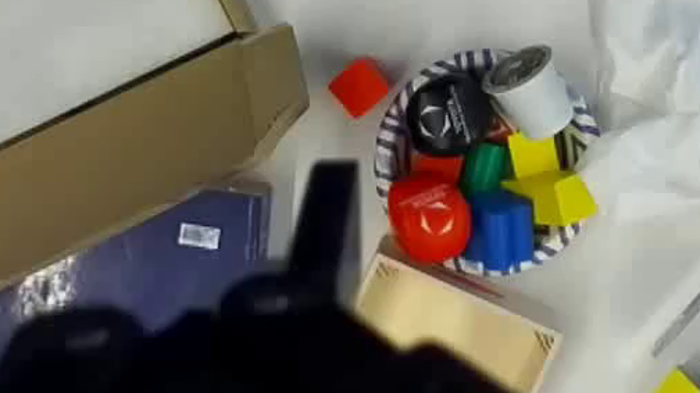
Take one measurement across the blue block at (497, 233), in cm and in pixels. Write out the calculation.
Actual span ≈ 5.2 cm
Edge pixels: (497, 190), (497, 270)
Span in the image = 270 - 190 = 80 px
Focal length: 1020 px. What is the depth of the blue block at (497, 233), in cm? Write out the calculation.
Distance from the camera = focal length · actual span / span in the image = 1020 · 5.2 / 80 = 66.3 cm
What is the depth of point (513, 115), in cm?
63.8
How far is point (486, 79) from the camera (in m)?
0.659
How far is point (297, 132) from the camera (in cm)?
69.1
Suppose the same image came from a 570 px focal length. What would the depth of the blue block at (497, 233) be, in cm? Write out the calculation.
Distance from the camera = focal length · actual span / span in the image = 570 · 5.2 / 80 = 37.0 cm
